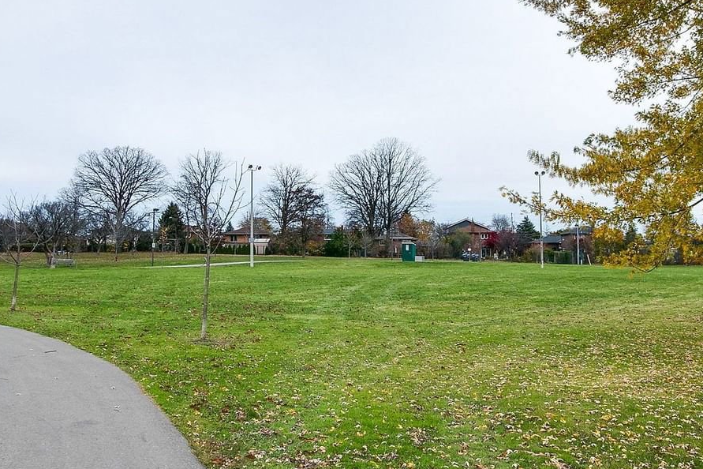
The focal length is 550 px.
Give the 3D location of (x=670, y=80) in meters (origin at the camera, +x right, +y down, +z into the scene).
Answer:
(5.17, -2.53, 8.70)

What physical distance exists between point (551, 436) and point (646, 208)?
10.8ft

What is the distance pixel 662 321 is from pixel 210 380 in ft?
50.0

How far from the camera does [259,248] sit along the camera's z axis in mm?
74478

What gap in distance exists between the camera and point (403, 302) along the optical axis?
2384 cm

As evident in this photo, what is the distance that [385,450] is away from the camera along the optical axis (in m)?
6.64

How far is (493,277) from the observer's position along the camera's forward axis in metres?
35.6

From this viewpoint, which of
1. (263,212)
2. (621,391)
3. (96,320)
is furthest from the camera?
(263,212)

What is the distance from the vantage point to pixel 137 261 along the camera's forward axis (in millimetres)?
51436

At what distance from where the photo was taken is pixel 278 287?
28.9 m

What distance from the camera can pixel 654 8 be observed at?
730 centimetres

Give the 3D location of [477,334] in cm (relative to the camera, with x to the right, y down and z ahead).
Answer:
(350, 269, 1586)

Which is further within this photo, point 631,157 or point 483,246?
point 483,246

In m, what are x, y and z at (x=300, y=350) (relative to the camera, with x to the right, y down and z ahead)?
(-1.20, 2.56, 12.95)

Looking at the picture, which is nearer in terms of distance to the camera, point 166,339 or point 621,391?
point 621,391

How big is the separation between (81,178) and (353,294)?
52.2 meters

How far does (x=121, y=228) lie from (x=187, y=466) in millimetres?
60241

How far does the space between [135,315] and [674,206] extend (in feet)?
51.8

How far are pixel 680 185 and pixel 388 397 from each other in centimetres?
527

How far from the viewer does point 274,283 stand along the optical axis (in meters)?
30.3

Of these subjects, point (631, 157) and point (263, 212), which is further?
point (263, 212)

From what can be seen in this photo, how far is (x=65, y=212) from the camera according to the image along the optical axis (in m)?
52.4

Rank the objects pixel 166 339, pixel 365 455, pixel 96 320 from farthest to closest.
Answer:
pixel 96 320
pixel 166 339
pixel 365 455
